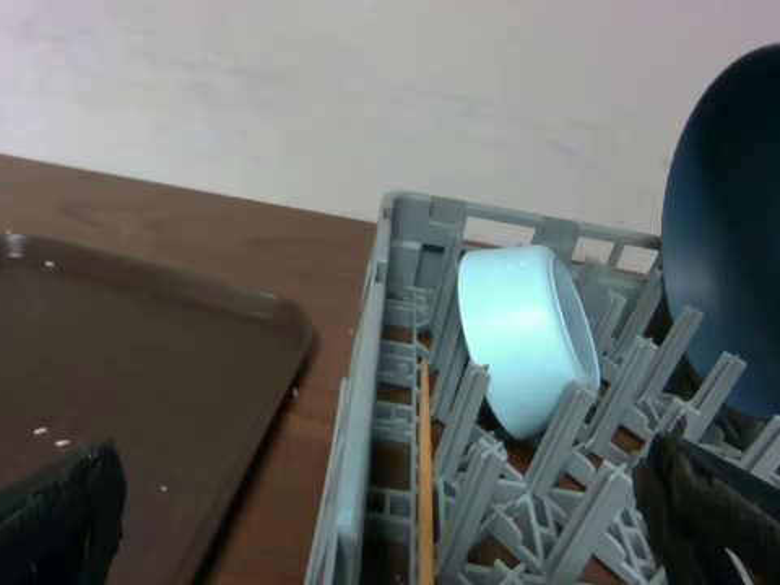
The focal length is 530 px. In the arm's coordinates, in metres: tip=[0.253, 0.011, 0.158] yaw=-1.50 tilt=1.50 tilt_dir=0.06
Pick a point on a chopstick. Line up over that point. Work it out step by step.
Chopstick: at (426, 546)
Spot straight below the gripper: below the image
Offset right in the image ≈ 0.046 m
Offset up in the image ≈ 0.095 m
Image right, in the arm's axes = (cos(yaw), sin(yaw)) = (cos(-1.50), sin(-1.50)) = (0.071, -0.997)
Image up, in the arm's axes = (-sin(yaw), cos(yaw)) = (0.997, 0.071)
Move = offset right × image right + offset up × image up = 0.046 × (0.071, -0.997) + 0.095 × (0.997, 0.071) = (0.098, -0.039) m
Goal = tip + move = (0.253, 0.011) + (0.098, -0.039) = (0.351, -0.028) m
Length of the move = √(0.098² + (-0.039)²) = 0.105 m
Lined up before the move (within 0.02 m)? 0.105 ≥ 0.02, so no
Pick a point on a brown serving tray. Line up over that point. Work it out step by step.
Brown serving tray: at (43, 342)
Spot straight below the gripper: below the image
Offset right in the image ≈ -0.205 m
Offset up in the image ≈ 0.223 m
Image right, in the arm's axes = (cos(yaw), sin(yaw)) = (cos(-1.50), sin(-1.50)) = (0.071, -0.997)
Image up, in the arm's axes = (-sin(yaw), cos(yaw)) = (0.997, 0.071)
Move = offset right × image right + offset up × image up = -0.205 × (0.071, -0.997) + 0.223 × (0.997, 0.071) = (0.208, 0.220) m
Goal = tip + move = (0.253, 0.011) + (0.208, 0.220) = (0.461, 0.231) m
Length of the move = √(0.208² + 0.220²) = 0.303 m
Lined up before the move (within 0.02 m)? 0.303 ≥ 0.02, so no
